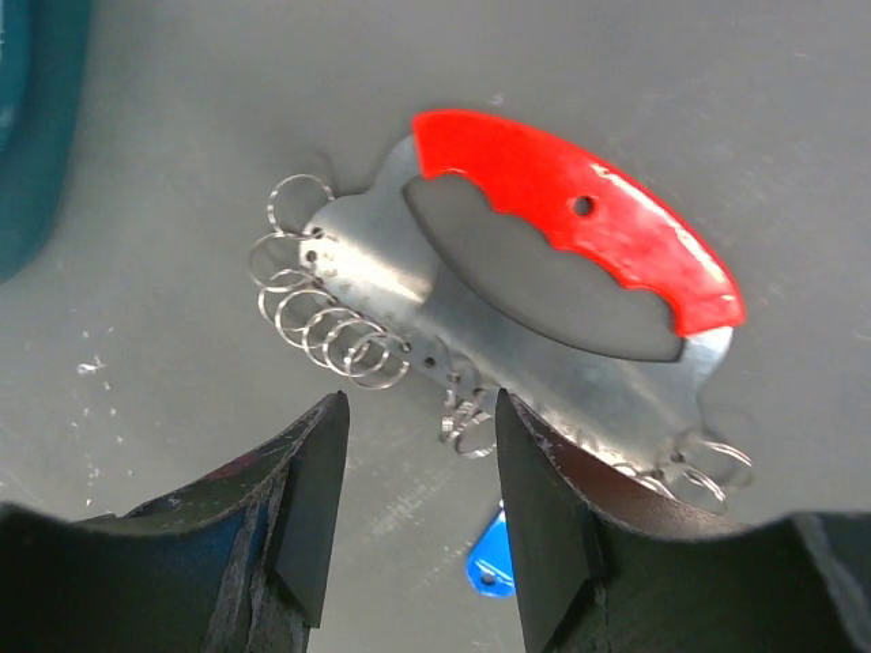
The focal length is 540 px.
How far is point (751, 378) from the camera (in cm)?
16.8
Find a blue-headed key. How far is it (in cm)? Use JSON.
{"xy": [490, 569], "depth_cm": 20.1}
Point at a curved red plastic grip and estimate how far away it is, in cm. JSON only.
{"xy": [572, 219], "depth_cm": 16.5}
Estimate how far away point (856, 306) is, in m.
0.16
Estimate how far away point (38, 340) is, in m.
0.23
